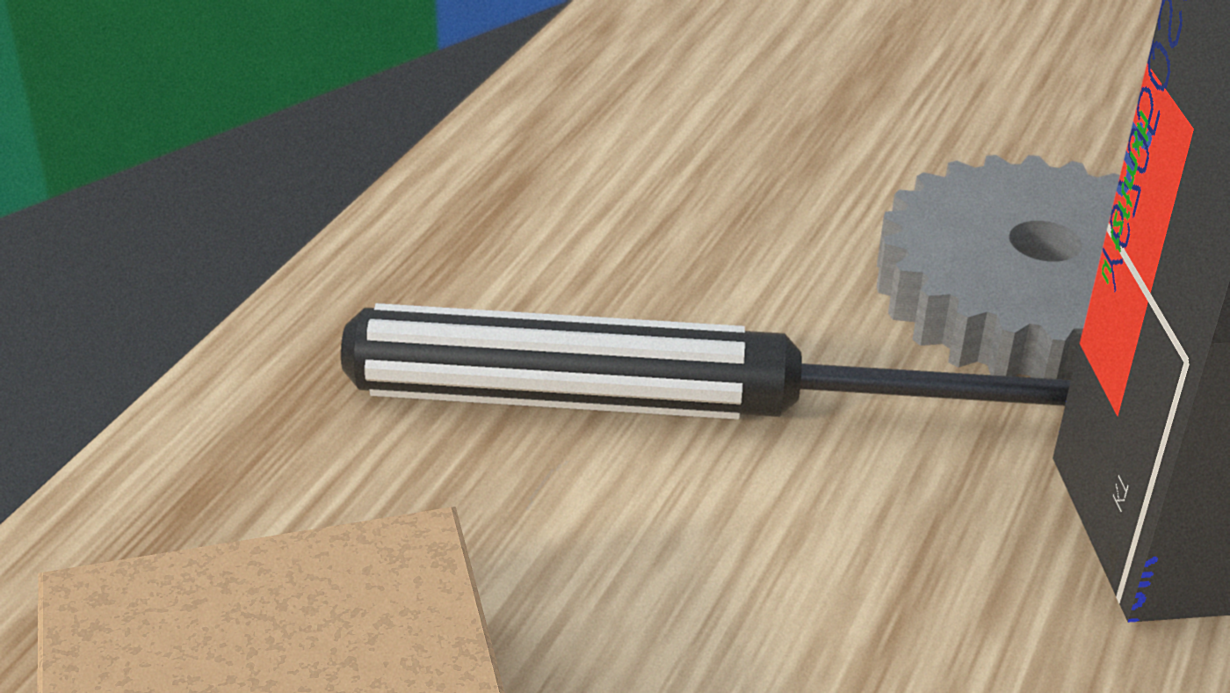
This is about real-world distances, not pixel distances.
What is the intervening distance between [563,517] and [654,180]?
0.102 meters

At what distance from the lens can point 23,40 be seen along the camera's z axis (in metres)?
1.281

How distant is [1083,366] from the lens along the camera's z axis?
0.905ft

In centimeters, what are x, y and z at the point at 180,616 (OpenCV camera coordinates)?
(-5.8, 3.6, 22.9)

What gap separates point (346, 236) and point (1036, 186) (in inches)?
5.37

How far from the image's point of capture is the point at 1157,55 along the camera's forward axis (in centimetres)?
24.2

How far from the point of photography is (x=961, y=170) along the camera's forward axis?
34.3cm

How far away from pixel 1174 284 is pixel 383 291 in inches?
5.88

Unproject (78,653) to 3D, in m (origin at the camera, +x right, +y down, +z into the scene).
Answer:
(-0.070, 0.040, 0.224)

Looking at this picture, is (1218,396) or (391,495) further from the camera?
(391,495)

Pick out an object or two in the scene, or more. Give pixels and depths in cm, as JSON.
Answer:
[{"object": "gear", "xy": [989, 266], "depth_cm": 31.7}]

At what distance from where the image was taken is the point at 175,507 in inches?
11.01

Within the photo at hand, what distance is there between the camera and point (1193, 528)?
25.2cm

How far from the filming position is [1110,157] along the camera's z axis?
14.56 inches

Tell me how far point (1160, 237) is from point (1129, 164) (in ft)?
0.049

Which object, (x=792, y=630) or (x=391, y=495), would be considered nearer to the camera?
(x=792, y=630)

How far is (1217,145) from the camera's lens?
22.5cm

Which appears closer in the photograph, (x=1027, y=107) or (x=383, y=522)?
(x=383, y=522)
